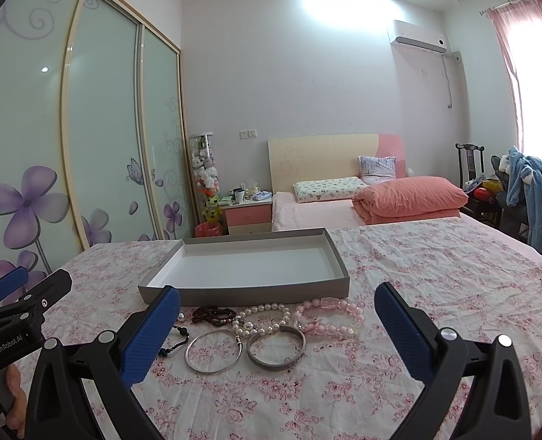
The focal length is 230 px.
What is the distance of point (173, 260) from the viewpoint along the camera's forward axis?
1.497 feet

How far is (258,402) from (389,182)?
4.940ft

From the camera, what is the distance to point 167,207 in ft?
6.185

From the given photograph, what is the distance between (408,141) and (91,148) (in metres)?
2.920

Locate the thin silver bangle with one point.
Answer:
(212, 351)

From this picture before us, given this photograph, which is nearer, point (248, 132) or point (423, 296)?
point (423, 296)

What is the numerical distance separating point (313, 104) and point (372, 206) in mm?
1486

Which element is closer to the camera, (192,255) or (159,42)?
(192,255)

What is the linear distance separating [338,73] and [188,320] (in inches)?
102.52

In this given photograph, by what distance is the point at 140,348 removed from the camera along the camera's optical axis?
66 mm

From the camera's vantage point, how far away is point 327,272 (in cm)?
38.1

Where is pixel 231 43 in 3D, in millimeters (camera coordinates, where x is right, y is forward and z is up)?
(-450, 2002, 1929)

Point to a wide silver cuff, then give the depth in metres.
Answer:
(276, 351), 0.233 metres

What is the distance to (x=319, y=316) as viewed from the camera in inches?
11.09

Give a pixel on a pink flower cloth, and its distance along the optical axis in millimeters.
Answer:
[430,276], 311 millimeters

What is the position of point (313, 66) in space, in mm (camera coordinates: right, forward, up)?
(441, 2071, 1623)

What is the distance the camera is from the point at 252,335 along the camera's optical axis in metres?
0.257

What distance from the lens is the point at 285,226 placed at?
1.505m

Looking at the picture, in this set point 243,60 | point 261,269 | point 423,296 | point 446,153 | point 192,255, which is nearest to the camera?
point 423,296

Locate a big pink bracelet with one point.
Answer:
[331, 318]

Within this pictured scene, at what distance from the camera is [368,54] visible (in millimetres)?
1981
